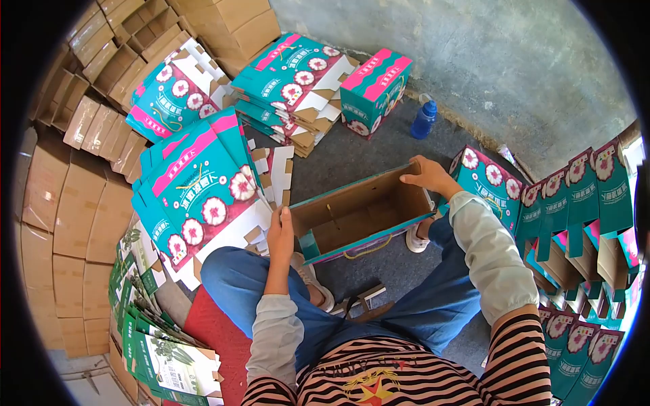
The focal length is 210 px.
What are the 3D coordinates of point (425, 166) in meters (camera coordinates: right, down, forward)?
(0.200, -0.100, 0.416)

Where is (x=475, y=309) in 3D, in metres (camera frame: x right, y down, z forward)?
(0.292, 0.199, 0.317)

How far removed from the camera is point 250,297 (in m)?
0.354

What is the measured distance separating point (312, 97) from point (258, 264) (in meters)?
0.690

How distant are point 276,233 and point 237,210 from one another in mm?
286

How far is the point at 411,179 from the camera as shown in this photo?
1.439 ft

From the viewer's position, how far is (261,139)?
2.802ft

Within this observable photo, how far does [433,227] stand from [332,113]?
0.590m

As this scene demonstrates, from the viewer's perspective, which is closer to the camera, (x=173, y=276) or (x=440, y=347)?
(x=440, y=347)

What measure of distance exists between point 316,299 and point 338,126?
0.695m

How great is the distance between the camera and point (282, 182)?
80.6 cm

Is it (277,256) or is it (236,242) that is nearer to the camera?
(277,256)

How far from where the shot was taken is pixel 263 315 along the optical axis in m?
0.331

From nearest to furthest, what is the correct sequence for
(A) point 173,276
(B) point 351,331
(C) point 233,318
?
(C) point 233,318 → (B) point 351,331 → (A) point 173,276

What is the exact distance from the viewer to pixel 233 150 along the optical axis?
1.983 feet

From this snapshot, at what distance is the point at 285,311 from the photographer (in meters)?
0.336

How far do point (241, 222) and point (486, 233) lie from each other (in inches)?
25.72

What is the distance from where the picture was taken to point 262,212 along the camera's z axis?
2.122ft

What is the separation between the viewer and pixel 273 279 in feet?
1.246

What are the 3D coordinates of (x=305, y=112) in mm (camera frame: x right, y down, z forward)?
(-113, -401, 768)

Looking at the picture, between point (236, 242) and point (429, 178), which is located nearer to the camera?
point (429, 178)

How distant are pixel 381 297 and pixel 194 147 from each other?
0.841 meters

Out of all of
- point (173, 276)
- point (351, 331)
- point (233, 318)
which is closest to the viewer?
point (233, 318)
